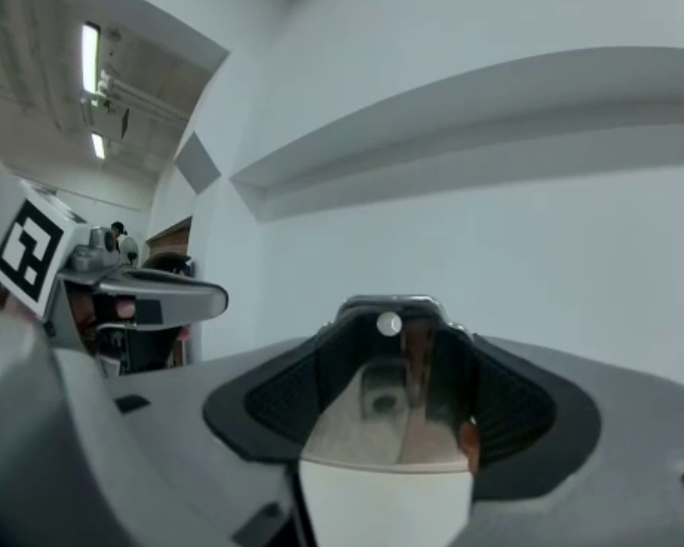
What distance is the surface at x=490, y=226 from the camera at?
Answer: 36.1 cm
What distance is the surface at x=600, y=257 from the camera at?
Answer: 22.6 cm
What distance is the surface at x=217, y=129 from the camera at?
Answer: 75.4 cm
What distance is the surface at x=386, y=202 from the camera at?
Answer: 52.1 cm
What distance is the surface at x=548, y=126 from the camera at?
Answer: 26.0 cm
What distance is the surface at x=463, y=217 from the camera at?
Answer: 39.6 cm
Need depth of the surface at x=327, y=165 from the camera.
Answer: 66.6 cm
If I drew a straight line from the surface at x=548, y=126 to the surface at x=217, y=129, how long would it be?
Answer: 108.4 cm
